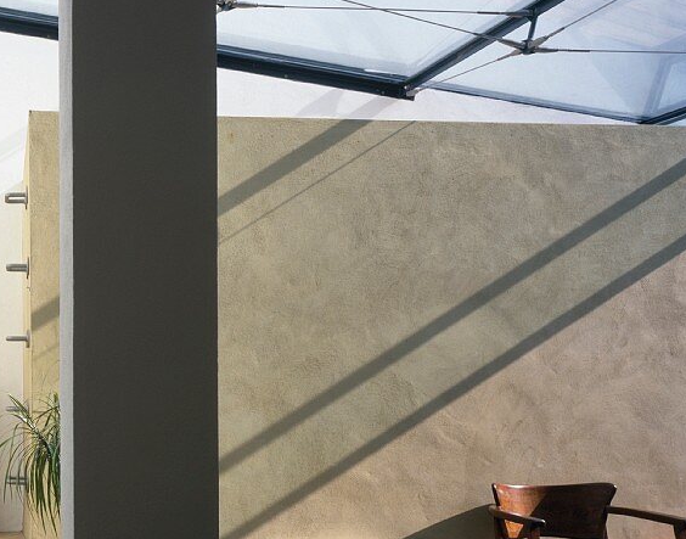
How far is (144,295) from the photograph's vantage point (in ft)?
6.39

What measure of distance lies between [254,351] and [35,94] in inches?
114

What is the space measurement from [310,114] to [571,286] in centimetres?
334

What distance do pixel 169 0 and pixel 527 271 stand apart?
386cm

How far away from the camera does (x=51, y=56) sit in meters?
7.41

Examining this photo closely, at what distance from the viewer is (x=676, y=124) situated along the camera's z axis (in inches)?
254

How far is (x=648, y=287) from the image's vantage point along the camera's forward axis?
5.74 meters

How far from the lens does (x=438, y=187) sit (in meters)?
5.58

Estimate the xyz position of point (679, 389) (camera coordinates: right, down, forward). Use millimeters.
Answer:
(1582, 569, 5727)

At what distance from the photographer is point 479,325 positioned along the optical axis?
5594 mm

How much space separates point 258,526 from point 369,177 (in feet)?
5.48

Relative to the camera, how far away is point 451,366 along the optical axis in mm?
5560

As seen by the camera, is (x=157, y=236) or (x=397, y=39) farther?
(x=397, y=39)

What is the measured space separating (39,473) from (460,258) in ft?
7.02

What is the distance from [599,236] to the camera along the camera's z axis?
18.7 feet

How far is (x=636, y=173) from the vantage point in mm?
5749

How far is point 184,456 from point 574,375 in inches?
155

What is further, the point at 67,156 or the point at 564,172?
the point at 564,172

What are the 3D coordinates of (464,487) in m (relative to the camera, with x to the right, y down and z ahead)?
(0.56, 1.00, 5.52)

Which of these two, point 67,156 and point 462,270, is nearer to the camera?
point 67,156

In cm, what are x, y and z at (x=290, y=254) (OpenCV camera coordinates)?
(-24, -7, 545)
